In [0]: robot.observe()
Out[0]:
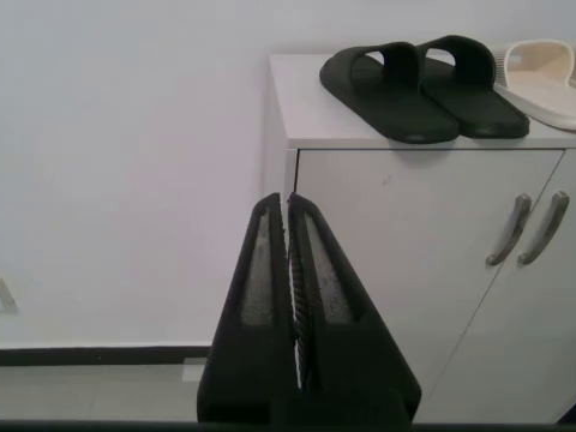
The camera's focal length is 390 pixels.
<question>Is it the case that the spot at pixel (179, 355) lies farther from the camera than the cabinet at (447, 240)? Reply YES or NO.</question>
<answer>YES</answer>
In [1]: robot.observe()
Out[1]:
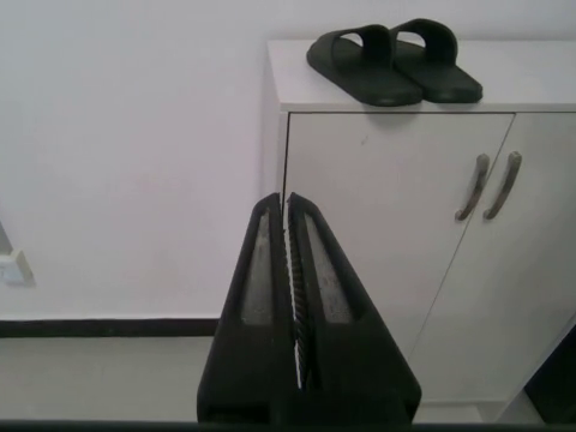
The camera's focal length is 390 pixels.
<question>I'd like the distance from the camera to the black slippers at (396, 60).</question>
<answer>55 centimeters</answer>
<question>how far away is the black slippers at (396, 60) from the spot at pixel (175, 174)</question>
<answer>49 centimeters</answer>
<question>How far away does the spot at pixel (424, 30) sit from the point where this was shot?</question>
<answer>55 centimeters</answer>
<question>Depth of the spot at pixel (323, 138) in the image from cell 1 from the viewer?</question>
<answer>48 centimeters</answer>
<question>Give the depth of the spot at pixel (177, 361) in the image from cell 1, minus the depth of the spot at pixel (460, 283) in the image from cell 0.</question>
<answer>53 centimeters</answer>
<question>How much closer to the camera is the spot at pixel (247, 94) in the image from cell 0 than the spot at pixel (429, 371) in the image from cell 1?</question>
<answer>19 centimeters</answer>
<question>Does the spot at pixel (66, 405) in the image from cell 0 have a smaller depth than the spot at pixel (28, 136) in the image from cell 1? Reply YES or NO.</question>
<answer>NO</answer>
